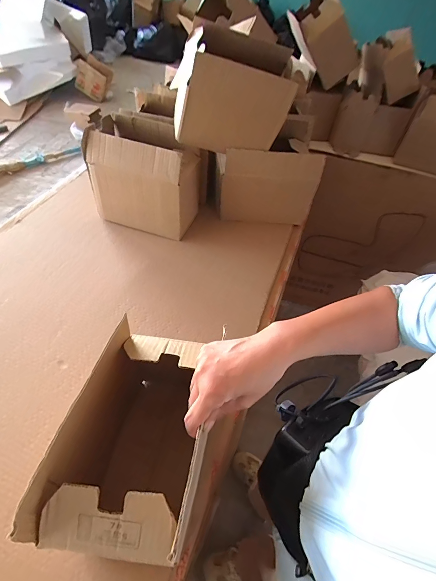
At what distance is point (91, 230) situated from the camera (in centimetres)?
78.4

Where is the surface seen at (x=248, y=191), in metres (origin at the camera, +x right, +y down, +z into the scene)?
(0.075, -0.246, 0.769)

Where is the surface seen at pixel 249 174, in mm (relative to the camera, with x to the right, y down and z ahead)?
(73, -272, 726)

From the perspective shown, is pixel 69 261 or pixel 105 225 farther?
pixel 105 225

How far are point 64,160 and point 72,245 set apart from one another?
79.10 inches

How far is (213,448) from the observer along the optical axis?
1.605 feet

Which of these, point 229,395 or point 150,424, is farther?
point 150,424

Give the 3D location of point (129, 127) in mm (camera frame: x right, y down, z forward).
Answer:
(-213, -390, 743)

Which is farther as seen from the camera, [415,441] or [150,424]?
[150,424]

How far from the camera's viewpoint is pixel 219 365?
0.297 metres

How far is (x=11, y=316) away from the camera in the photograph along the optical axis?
2.009 feet

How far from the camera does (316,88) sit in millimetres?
1122

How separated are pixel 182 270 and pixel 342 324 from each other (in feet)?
1.538

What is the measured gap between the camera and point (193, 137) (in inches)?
25.70

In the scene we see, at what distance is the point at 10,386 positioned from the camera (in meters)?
0.528

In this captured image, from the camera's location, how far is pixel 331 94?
3.733 feet

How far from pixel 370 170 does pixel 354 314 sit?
1076mm

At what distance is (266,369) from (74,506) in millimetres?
208

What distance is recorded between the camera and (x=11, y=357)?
1.838ft

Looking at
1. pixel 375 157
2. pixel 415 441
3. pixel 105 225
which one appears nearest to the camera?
pixel 415 441

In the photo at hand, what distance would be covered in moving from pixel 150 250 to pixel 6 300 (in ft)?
1.033

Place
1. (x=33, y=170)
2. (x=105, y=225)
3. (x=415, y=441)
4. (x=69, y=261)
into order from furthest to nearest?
1. (x=33, y=170)
2. (x=105, y=225)
3. (x=69, y=261)
4. (x=415, y=441)

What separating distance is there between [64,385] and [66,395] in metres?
0.019
